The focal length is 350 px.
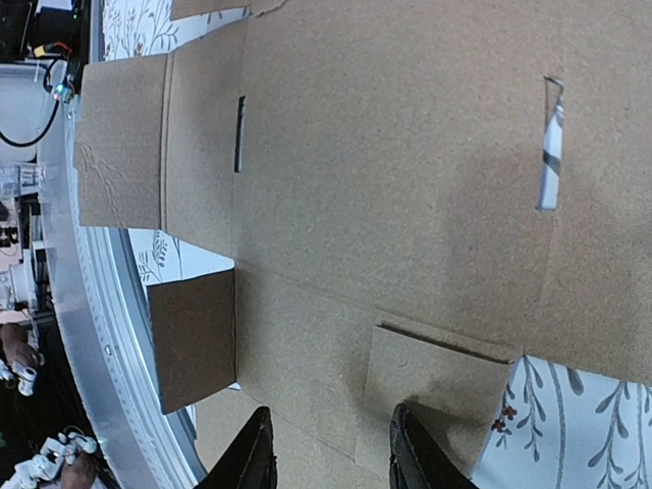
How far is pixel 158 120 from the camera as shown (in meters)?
0.162

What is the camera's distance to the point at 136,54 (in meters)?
0.193

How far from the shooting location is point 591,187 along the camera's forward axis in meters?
0.061

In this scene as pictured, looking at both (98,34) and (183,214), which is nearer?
(183,214)

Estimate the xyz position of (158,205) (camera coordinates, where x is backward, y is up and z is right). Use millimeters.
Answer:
(-172, 20, -91)

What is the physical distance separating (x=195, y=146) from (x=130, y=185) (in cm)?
5.2

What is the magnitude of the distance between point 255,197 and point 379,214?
0.052m

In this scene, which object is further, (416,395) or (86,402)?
(86,402)

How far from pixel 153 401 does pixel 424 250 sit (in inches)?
9.69

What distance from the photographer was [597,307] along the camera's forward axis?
62mm

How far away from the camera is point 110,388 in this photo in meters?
0.312

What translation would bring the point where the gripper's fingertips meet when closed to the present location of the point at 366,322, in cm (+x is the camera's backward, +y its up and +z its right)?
(-0.7, 2.9, 1.0)

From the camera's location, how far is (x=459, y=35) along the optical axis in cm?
7.4

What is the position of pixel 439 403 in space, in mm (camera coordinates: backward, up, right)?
(-88, -46, 32)

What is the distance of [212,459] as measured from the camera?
0.184 m

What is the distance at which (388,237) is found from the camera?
0.306ft

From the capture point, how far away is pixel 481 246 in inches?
3.08

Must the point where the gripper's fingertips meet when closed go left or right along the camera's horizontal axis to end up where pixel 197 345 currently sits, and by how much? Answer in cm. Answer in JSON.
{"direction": "left", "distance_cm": 5.2}

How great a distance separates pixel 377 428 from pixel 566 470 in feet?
0.201

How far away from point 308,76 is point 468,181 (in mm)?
62

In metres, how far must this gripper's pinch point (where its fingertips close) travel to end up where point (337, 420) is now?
0.021

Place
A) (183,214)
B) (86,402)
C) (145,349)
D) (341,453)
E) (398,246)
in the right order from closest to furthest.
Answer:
(398,246) → (341,453) → (183,214) → (145,349) → (86,402)

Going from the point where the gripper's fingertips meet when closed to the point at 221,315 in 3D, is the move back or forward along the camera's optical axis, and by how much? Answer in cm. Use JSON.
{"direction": "forward", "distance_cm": 4.1}

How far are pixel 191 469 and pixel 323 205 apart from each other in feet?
0.767

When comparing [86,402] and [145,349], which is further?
[86,402]

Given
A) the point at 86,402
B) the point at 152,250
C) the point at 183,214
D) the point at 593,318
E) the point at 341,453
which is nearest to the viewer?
the point at 593,318

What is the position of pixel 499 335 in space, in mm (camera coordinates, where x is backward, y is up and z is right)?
(-77, -23, 43)
